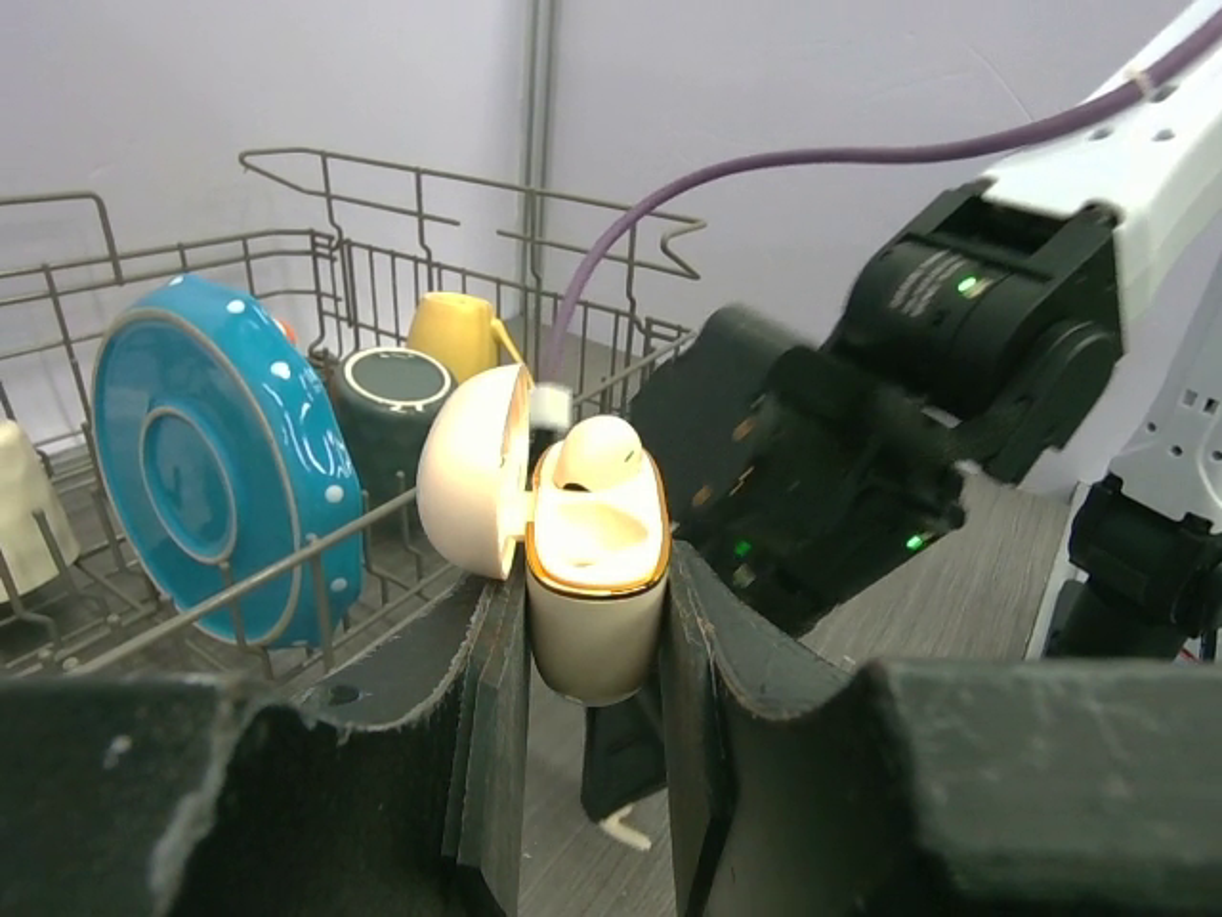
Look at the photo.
grip width for the earbud at (600,449)	0.014 meters
less depth (the blue plate at (222,457) vs the cream charging case at (596,543))	The cream charging case
real distance the blue plate at (222,457) to the cream charging case at (596,543)	0.273 meters
